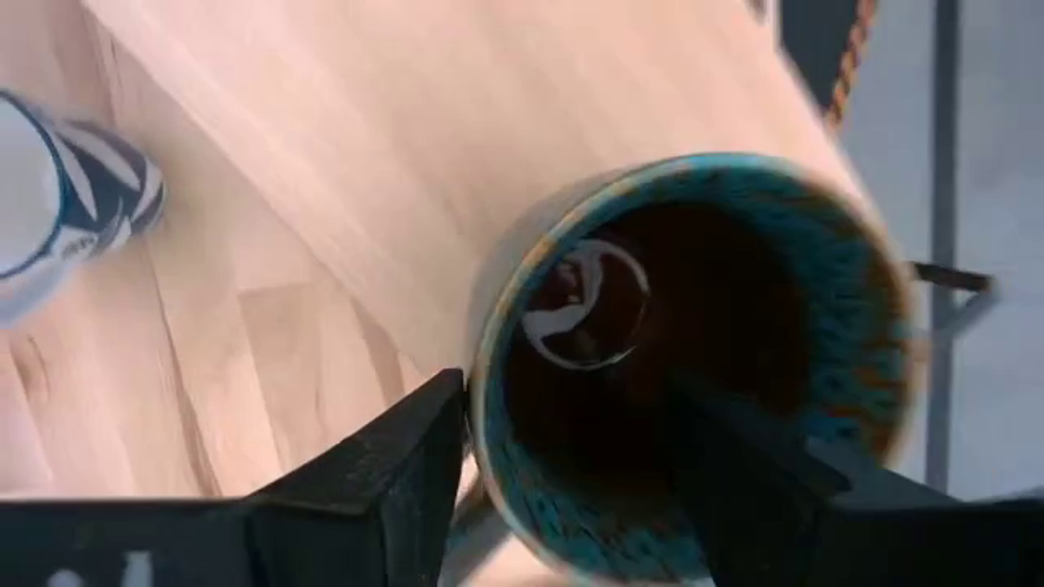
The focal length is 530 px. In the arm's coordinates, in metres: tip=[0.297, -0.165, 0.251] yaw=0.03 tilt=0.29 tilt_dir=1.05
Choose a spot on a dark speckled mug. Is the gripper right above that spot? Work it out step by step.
Dark speckled mug: at (702, 266)
Where the gripper would land: (517, 329)
Error right in the image: about 0.049 m
Error up in the image: about 0.023 m
Image right, in the arm's axes = (cos(yaw), sin(yaw)) = (cos(0.03), sin(0.03)) = (1.000, 0.030)
Image up, in the arm's axes = (-sin(yaw), cos(yaw)) = (-0.030, 1.000)
Move = error right * image right + error up * image up = 0.049 * (1.000, 0.030) + 0.023 * (-0.030, 1.000) = (0.048, 0.024) m
New position = tip + move = (0.297, -0.165) + (0.048, 0.024) = (0.345, -0.141) m
Length of the move = sqrt(0.048^2 + 0.024^2) = 0.054 m
Lined up (within 0.02 m)? 0.054 >= 0.02, so no
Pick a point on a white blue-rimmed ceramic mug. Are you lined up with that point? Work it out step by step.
White blue-rimmed ceramic mug: at (82, 185)
Where the gripper would land: (517, 329)
Error right in the image: about -0.179 m
Error up in the image: about 0.053 m
Image right, in the arm's axes = (cos(yaw), sin(yaw)) = (cos(0.03), sin(0.03)) = (1.000, 0.030)
Image up, in the arm's axes = (-sin(yaw), cos(yaw)) = (-0.030, 1.000)
Move = error right * image right + error up * image up = -0.179 * (1.000, 0.030) + 0.053 * (-0.030, 1.000) = (-0.181, 0.048) m
New position = tip + move = (0.297, -0.165) + (-0.181, 0.048) = (0.116, -0.117) m
Length of the move = sqrt((-0.181)^2 + 0.048^2) = 0.187 m
Lined up (within 0.02 m)? 0.187 >= 0.02, so no
